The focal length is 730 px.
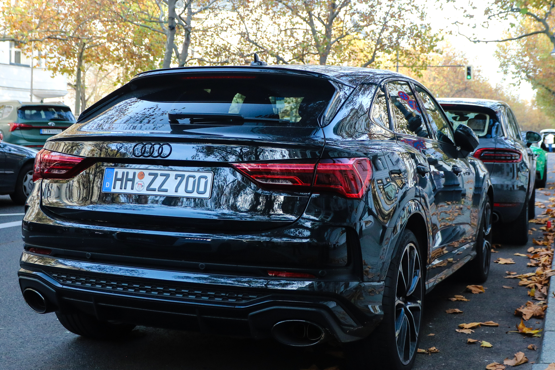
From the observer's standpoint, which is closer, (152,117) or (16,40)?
(152,117)

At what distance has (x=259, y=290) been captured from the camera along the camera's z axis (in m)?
3.21

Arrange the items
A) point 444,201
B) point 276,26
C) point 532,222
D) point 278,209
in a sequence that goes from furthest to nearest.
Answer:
point 276,26
point 532,222
point 444,201
point 278,209

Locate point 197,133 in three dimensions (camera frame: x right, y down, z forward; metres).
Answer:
(-0.37, -0.24, 3.39)

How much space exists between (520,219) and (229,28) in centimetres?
3068

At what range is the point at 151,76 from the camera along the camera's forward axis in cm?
394

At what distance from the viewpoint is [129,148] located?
3454 mm

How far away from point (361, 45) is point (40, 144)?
28.4m

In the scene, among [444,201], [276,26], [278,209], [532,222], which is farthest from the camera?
[276,26]

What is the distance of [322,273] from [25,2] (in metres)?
34.2

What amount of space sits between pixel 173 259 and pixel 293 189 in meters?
0.64

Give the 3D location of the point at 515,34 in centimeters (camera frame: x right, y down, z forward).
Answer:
(1719, -1084, 5202)

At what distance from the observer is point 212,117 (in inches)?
139

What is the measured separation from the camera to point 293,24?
1481 inches

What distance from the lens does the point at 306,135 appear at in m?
3.31

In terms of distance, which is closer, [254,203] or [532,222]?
[254,203]

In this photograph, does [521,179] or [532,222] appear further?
[532,222]

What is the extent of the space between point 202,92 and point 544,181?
1551cm

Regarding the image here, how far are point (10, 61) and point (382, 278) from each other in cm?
4860

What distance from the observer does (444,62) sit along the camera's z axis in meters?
75.8

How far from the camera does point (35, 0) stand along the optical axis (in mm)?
34009

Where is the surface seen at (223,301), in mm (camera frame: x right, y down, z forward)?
(-239, 514, 3237)

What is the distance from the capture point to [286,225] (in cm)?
321
